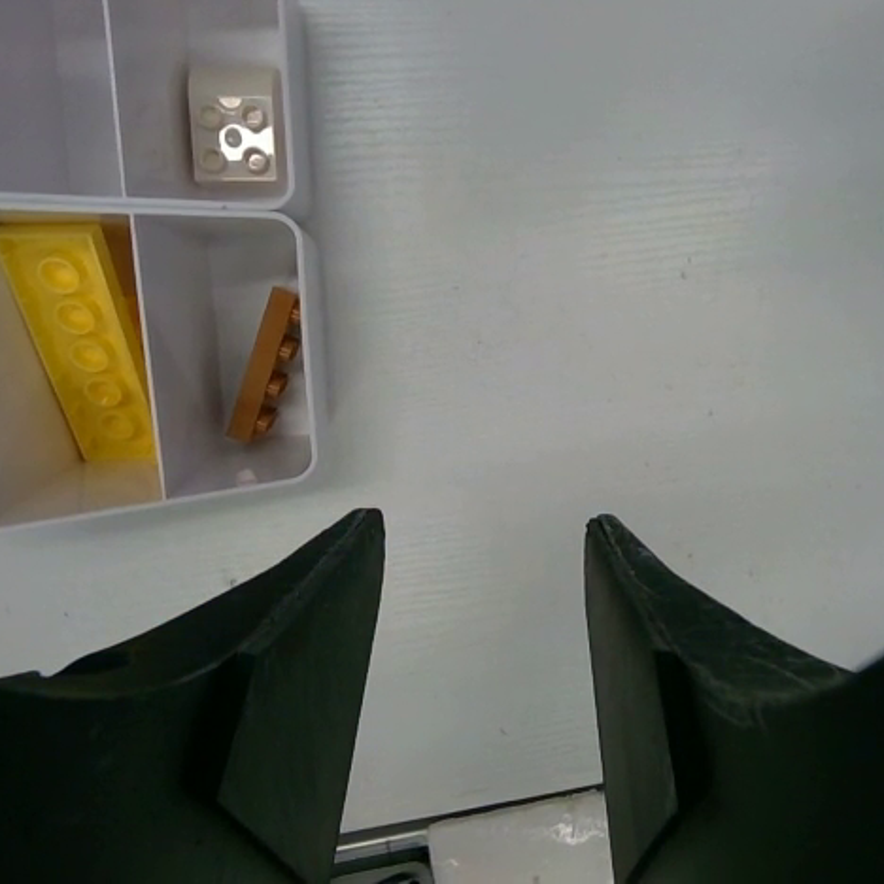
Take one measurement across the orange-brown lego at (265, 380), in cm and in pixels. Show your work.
Physical size ≈ 6.3 cm
Edge pixels: (246, 442), (294, 291)
Size in pixels = sqrt((294 - 246)^2 + (442 - 291)^2) = 158 px
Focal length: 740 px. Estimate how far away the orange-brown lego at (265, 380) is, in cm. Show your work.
Depth = focal length * physical size / size in pixels = 740 * 6.3 / 158 = 29.5 cm
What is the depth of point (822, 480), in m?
0.38
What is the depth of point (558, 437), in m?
0.35
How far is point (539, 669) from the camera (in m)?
0.37
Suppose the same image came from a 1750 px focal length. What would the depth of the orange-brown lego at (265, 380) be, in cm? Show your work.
Depth = focal length * physical size / size in pixels = 1750 * 6.3 / 158 = 69.8 cm
